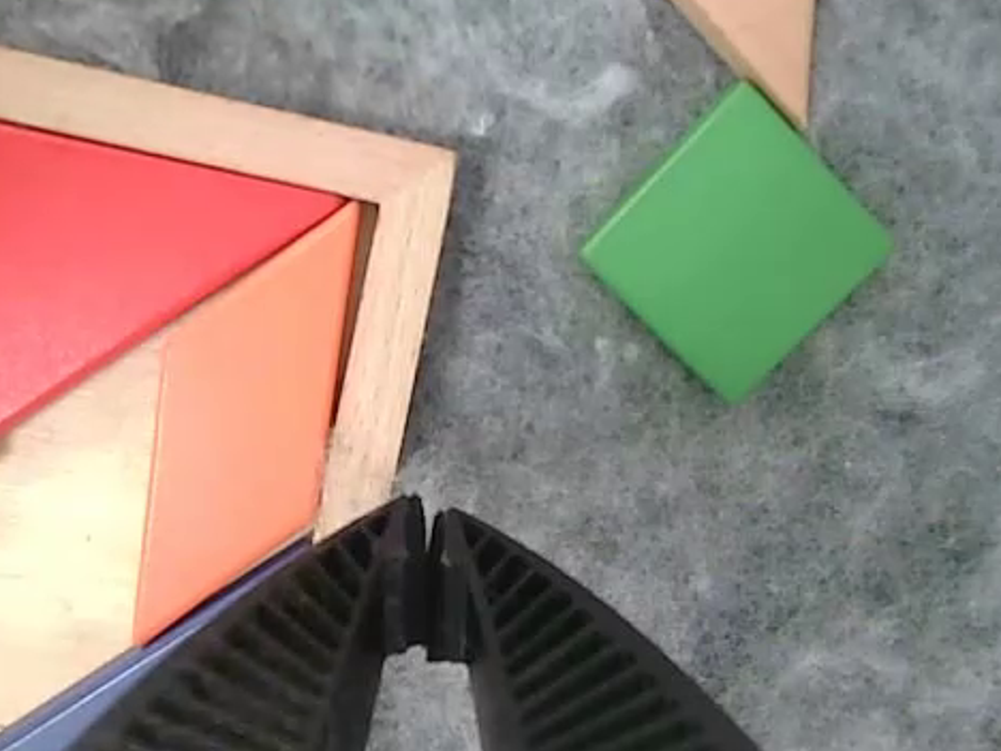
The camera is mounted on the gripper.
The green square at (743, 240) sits 14.9 centimeters from the camera.
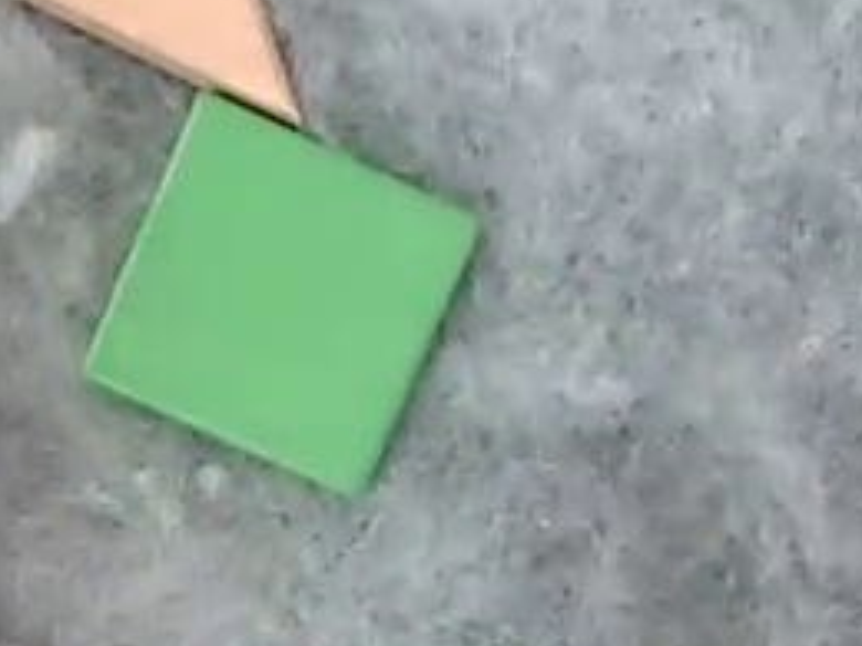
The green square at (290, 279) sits 17.3 centimeters from the camera.
